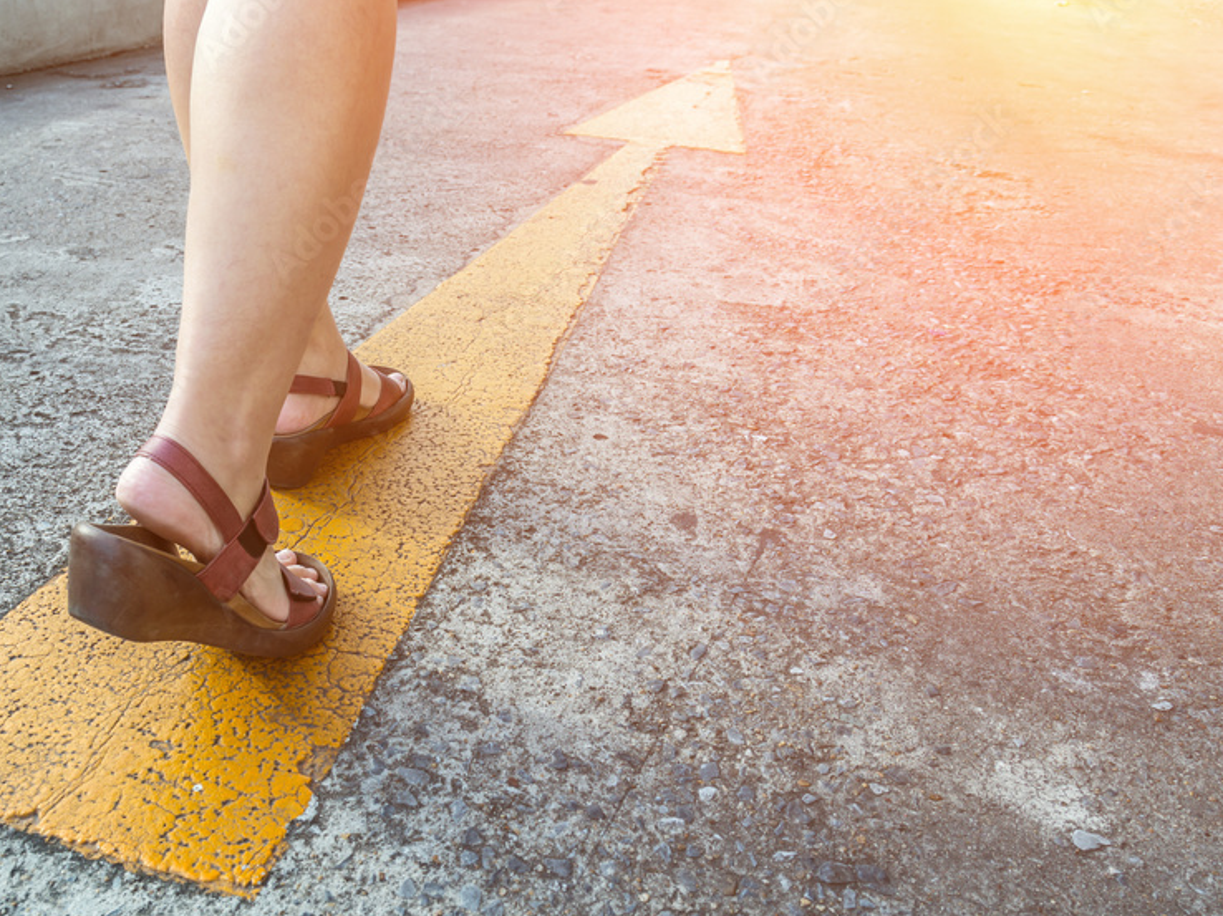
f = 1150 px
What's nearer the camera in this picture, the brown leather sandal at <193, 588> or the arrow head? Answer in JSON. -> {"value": "brown leather sandal"}
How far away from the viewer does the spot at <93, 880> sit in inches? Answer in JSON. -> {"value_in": 30.2}
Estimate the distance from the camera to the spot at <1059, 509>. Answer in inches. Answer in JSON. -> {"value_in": 47.3}
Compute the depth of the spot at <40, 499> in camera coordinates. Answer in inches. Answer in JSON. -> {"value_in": 45.1}
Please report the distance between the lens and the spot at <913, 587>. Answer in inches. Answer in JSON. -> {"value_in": 42.5}
